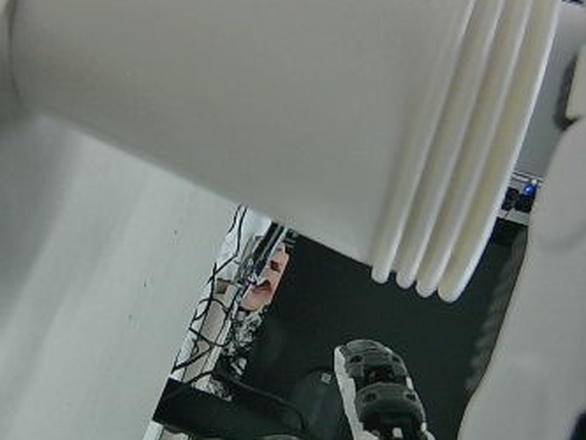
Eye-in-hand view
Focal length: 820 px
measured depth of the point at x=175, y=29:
0.152 meters
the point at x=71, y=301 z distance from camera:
0.261 meters
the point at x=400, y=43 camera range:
0.142 meters
